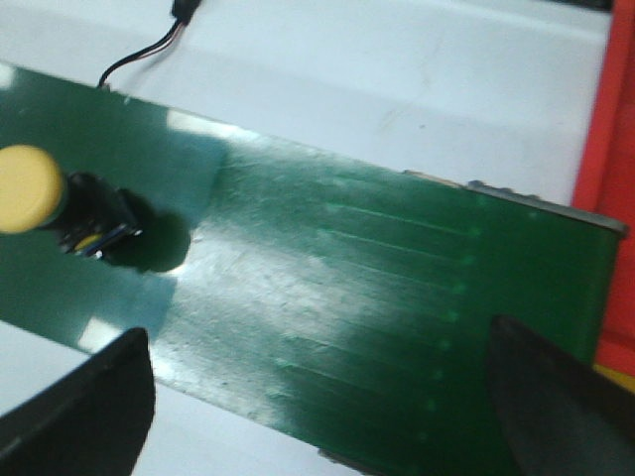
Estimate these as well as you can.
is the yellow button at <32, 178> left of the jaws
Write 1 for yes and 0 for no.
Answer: 1
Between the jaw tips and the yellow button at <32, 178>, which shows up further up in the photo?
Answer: the yellow button at <32, 178>
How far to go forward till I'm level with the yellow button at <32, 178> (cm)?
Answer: 9.3
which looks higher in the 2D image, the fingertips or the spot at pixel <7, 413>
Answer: the fingertips
